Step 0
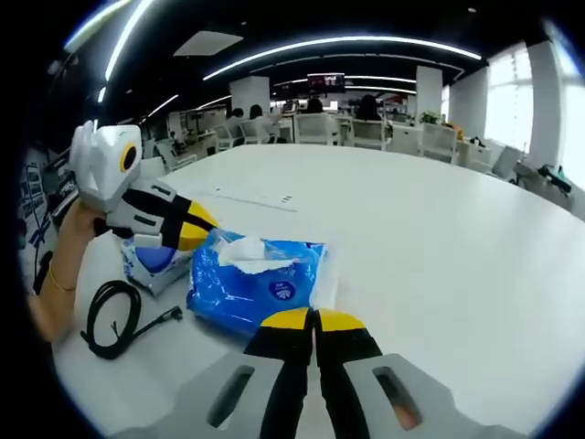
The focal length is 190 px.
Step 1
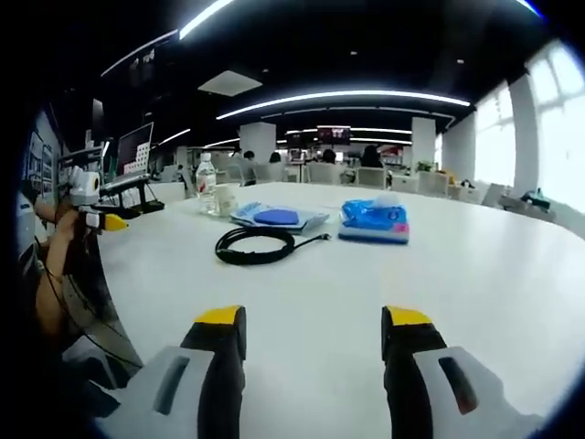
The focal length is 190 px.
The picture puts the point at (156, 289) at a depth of 0.178 meters.
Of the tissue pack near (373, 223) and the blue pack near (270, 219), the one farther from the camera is the blue pack.
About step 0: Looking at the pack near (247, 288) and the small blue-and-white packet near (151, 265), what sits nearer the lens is the pack.
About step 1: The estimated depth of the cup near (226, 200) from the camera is 0.466 meters.
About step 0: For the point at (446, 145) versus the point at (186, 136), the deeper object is the point at (186, 136).
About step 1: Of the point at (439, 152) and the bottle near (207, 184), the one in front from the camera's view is the bottle near (207, 184).
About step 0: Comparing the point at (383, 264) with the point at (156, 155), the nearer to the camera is the point at (383, 264).
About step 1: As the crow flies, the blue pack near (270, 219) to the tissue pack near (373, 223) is 0.219 meters.
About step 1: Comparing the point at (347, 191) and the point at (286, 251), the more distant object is the point at (347, 191).
